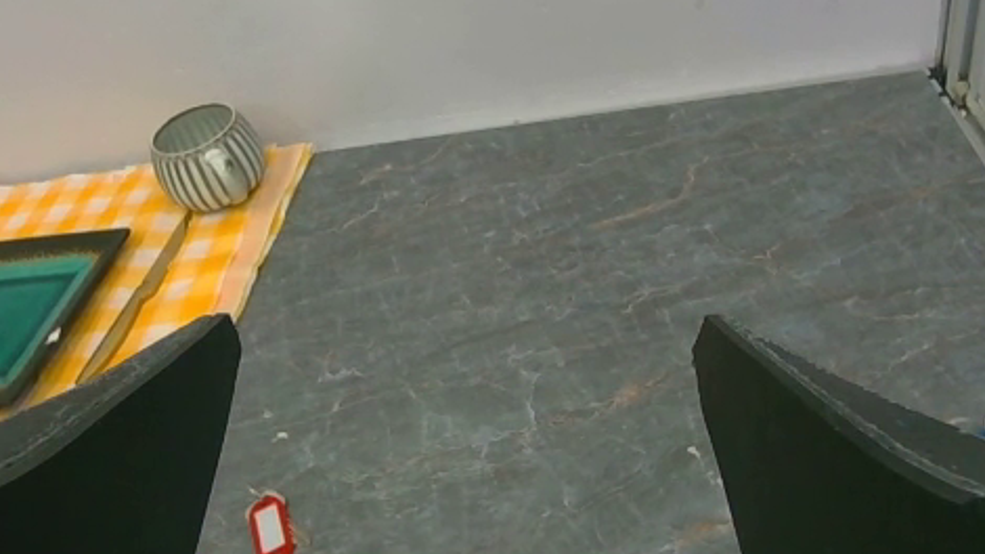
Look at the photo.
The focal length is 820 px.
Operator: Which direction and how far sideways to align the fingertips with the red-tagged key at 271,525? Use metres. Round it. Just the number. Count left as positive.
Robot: 0.12
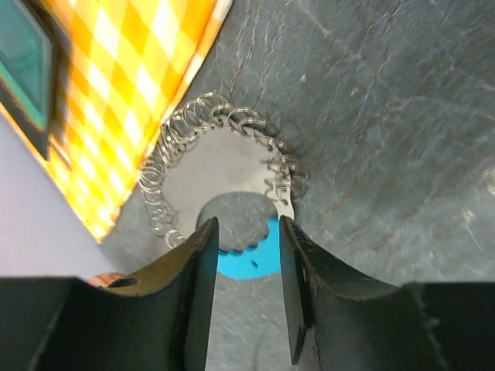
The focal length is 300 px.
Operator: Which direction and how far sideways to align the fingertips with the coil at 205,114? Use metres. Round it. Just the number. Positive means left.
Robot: 0.03
